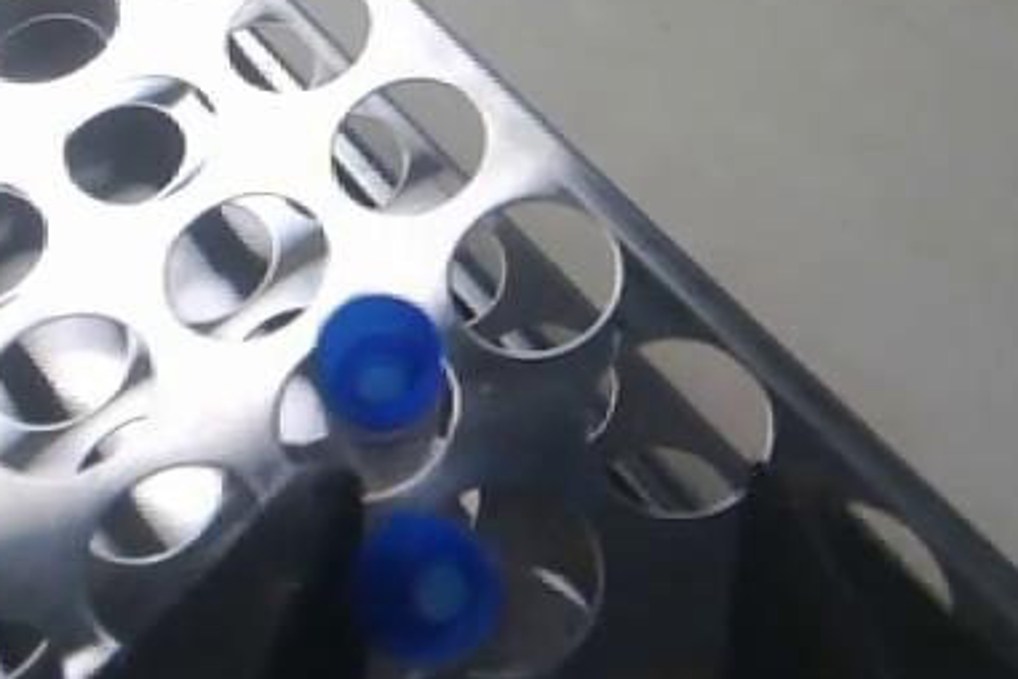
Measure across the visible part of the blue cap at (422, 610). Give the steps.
Real size ~ 1.2 cm
Opposite edges: (410, 661), (445, 521)
Size in pixels = sqrt((445 - 410)**2 + (661 - 521)**2) = 144 px
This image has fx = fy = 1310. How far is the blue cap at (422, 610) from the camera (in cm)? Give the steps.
Depth = focal length * real size / size in pixels = 1310 * 1.2 / 144 = 10.9 cm
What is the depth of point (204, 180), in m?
0.17
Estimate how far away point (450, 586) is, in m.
0.11
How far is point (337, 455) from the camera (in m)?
0.15
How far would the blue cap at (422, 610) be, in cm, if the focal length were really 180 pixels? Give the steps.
Depth = focal length * real size / size in pixels = 180 * 1.2 / 144 = 1.5 cm
